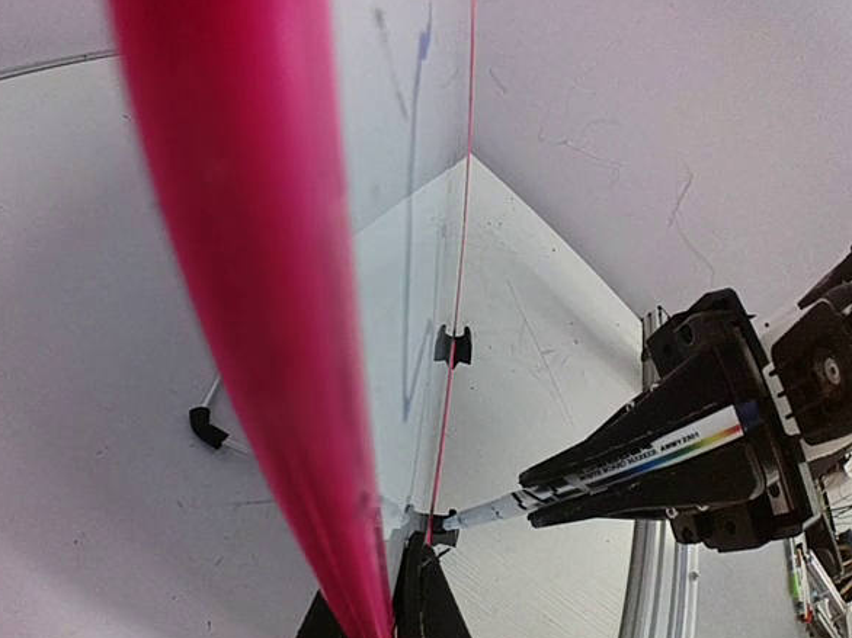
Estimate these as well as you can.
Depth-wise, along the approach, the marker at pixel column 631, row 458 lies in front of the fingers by 5.0 centimeters.
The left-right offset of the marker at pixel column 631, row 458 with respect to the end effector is 8.2 centimeters to the right.
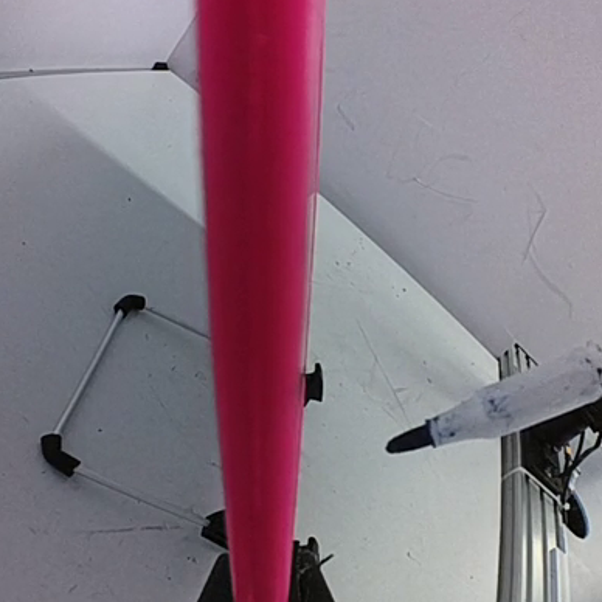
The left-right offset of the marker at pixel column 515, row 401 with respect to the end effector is 3.4 centimeters to the right.
